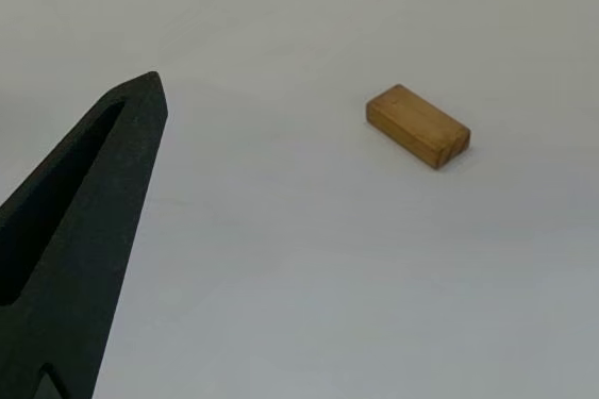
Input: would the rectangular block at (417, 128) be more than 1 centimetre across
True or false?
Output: true
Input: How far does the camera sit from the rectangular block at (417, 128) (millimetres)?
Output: roughly 396 millimetres
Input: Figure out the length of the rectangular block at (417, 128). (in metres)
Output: roughly 0.060 metres
